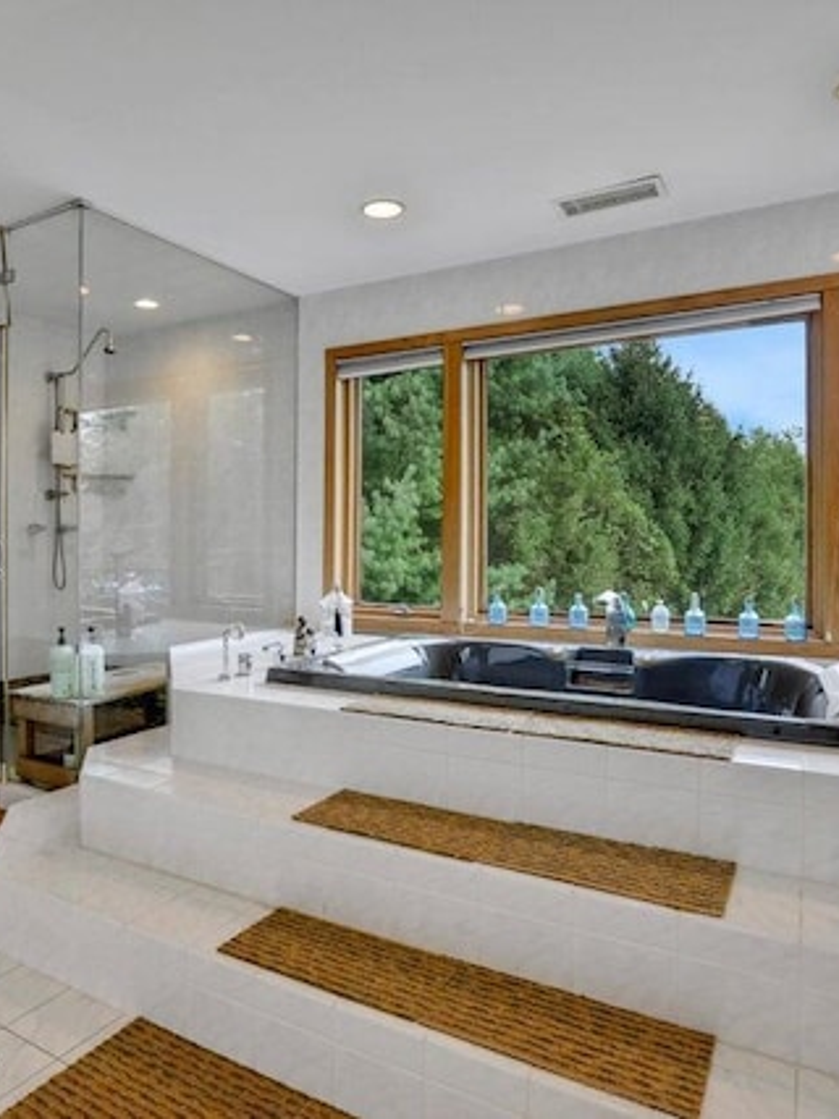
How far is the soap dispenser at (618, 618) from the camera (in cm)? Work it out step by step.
Edges: (620, 591), (620, 647)
Actual size ≈ 23.5 cm
Size in the image = 647 − 591 = 56 px
Focal length ≈ 790 px
Depth = focal length × actual size ÷ size in the image = 790 × 23.5 ÷ 56 = 331.5 cm
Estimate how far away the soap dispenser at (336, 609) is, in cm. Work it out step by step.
Edges: (337, 586), (336, 638)
Actual size ≈ 24.4 cm
Size in the image = √((337 − 336)² + (638 − 586)²) = 52 px
Depth = focal length × actual size ÷ size in the image = 790 × 24.4 ÷ 52 = 370.7 cm
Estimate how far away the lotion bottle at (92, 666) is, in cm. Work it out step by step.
Edges: (91, 625), (93, 698)
Actual size ≈ 28.8 cm
Size in the image = √((93 − 91)² + (698 − 625)²) = 73 px
Depth = focal length × actual size ÷ size in the image = 790 × 28.8 ÷ 73 = 311.7 cm
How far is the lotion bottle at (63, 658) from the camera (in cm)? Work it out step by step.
Edges: (62, 626), (63, 699)
Actual size ≈ 28.8 cm
Size in the image = √((63 − 62)² + (699 − 626)²) = 73 px
Depth = focal length × actual size ÷ size in the image = 790 × 28.8 ÷ 73 = 311.7 cm
